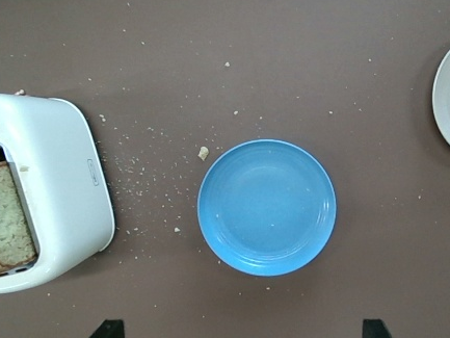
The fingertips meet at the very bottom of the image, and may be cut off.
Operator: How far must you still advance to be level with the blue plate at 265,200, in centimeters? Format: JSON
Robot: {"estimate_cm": 42.7}
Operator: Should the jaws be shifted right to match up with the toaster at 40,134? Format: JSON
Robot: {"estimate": false}
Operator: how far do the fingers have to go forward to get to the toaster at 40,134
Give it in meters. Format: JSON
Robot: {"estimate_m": 0.294}
